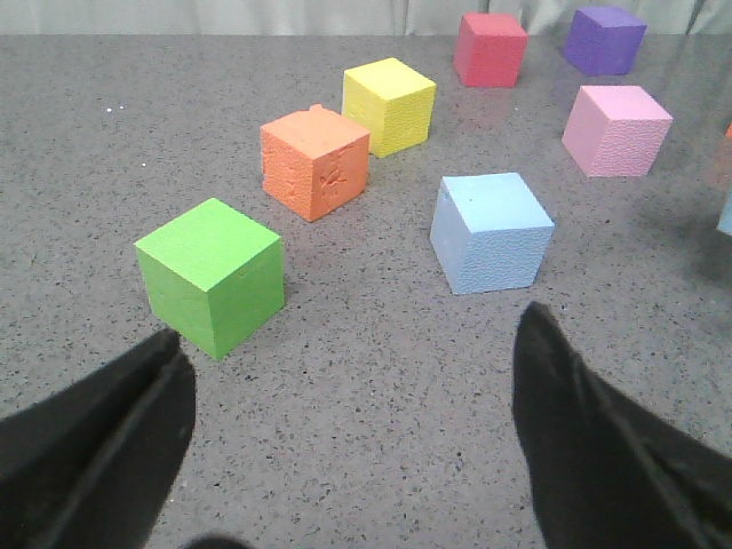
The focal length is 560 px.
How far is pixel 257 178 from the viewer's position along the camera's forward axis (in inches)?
19.04

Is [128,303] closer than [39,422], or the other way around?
[39,422]

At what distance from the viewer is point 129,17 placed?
671 mm

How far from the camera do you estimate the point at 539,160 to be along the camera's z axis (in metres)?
0.535

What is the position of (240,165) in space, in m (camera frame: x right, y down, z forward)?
(-0.112, -0.074, 0.496)

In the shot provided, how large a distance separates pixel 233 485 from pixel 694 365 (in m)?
0.294

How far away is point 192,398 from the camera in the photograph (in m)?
0.108

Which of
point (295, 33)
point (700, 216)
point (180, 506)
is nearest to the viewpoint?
point (180, 506)

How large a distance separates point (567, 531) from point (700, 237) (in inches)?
17.68

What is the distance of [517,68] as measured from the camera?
2.069 feet

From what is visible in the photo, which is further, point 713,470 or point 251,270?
point 251,270

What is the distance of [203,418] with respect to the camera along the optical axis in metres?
0.314

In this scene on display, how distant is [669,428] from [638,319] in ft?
1.140

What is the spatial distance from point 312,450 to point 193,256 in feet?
0.415

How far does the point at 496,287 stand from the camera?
40.1 cm

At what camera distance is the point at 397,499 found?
0.947 ft

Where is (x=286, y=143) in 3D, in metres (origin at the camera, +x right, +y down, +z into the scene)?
(-0.060, -0.079, 0.418)

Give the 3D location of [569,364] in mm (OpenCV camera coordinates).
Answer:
(34, 19, 94)

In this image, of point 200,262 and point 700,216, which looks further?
point 700,216

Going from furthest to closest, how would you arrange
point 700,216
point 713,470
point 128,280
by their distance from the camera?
point 700,216
point 128,280
point 713,470

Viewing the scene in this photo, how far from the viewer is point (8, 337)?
34.5 cm

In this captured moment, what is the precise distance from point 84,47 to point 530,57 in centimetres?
53.3

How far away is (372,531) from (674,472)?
23.7 centimetres
